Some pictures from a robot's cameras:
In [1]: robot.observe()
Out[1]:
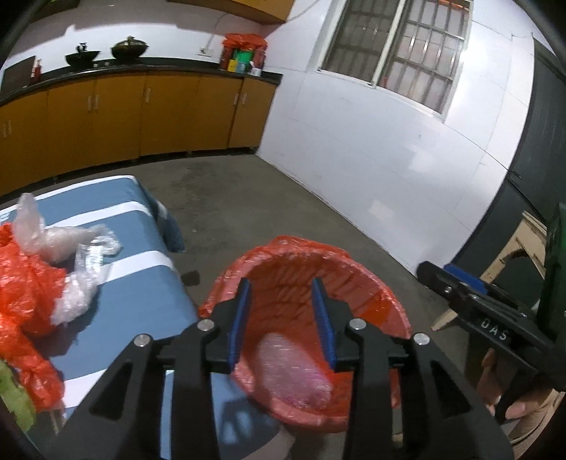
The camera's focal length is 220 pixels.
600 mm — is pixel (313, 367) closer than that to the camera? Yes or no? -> Yes
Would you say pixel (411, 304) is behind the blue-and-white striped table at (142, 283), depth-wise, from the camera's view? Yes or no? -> Yes
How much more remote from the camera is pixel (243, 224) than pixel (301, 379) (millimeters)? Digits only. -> 862
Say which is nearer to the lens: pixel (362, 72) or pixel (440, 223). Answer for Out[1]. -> pixel (440, 223)
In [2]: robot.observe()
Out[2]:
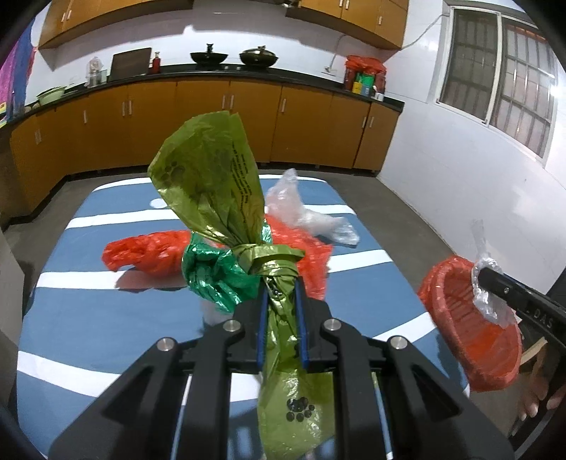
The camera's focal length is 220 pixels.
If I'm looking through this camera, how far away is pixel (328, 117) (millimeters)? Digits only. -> 1545
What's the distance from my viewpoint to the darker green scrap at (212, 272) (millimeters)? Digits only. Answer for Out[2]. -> 151
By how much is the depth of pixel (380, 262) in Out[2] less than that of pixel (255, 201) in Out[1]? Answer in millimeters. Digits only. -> 1097
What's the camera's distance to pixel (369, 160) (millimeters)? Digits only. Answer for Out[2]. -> 1907
